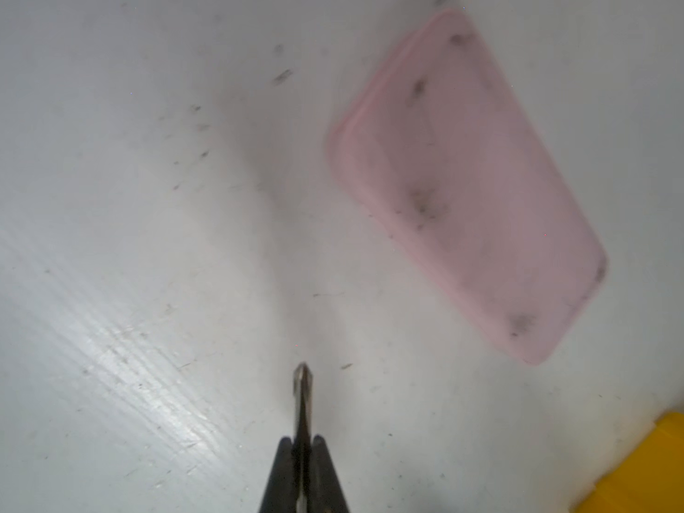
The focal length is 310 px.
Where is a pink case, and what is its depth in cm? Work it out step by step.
Location: (438, 155)
Edge pixels: (413, 257), (539, 139)
Span in pixels = √((539 − 413)² + (257 − 139)²) = 173 px
Actual span ≈ 9.0 cm
Distance from the camera = focal length × actual span / span in pixels = 310 × 9.0 / 173 = 16.1 cm
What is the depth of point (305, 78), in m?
0.15
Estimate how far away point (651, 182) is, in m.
0.24
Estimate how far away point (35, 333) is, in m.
0.15
